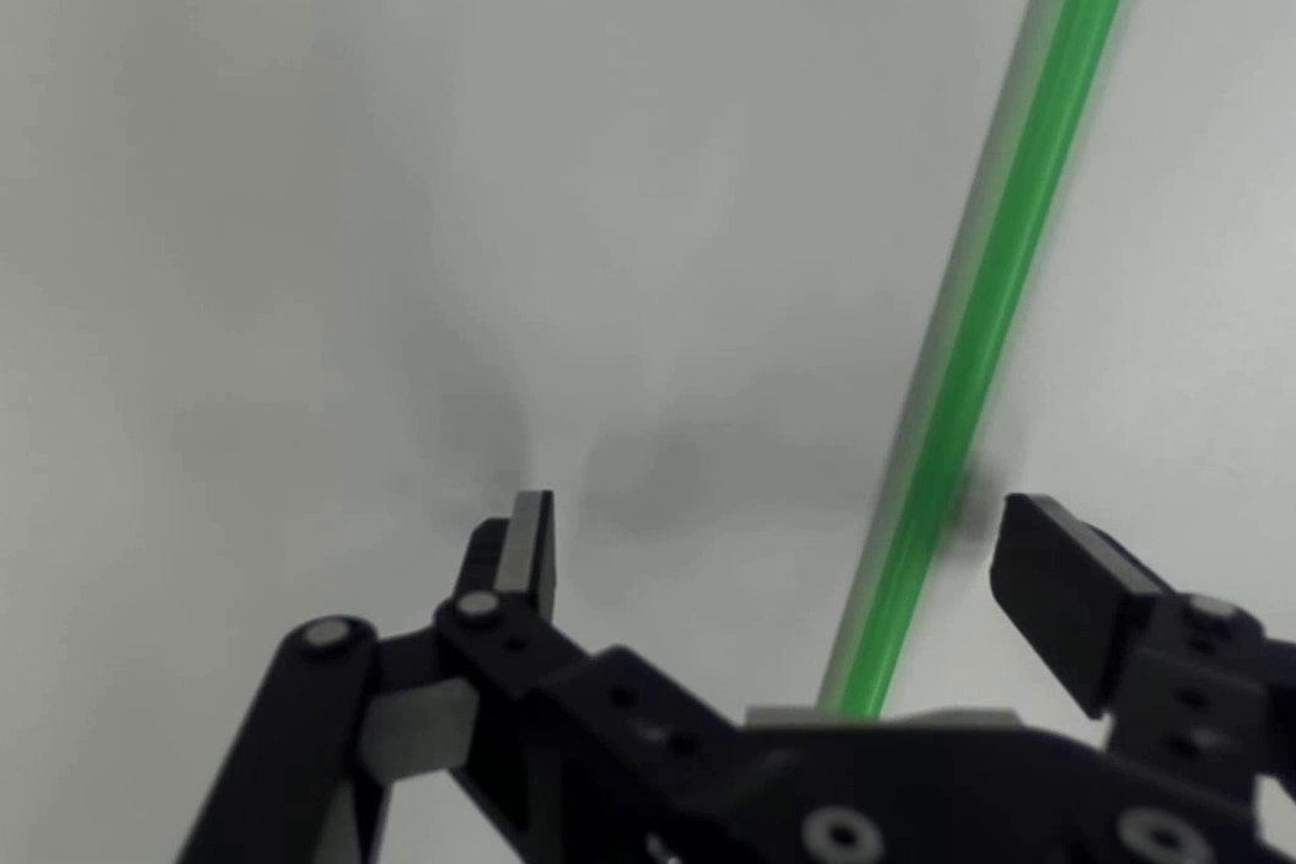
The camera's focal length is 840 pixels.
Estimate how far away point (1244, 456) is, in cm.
15.8
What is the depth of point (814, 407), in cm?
15.9
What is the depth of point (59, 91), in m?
0.145
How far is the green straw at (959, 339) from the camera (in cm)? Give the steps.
Physical span ≈ 1.4 cm
Opposite edges: (928, 329), (1001, 353)
Span in pixels = √((1001 - 928)² + (353 - 329)²) = 77 px
Distance from the camera = focal length × physical span / span in pixels = 840 × 1.4 / 77 = 15.3 cm
